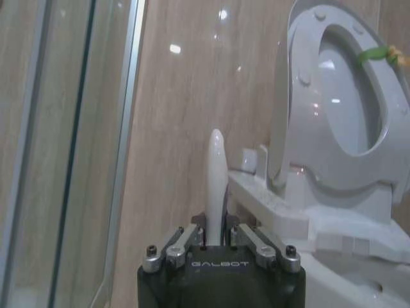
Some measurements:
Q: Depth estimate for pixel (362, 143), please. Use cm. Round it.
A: 61 cm from the camera.
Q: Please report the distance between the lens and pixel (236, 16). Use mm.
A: The camera is 889 mm from pixel (236, 16).
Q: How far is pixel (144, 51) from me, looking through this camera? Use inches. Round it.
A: Its depth is about 32 in.
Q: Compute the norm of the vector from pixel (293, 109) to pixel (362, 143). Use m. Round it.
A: It comes to 0.29 m.
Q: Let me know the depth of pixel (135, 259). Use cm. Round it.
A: The depth is 76 cm.
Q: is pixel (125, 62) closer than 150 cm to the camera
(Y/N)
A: Y.
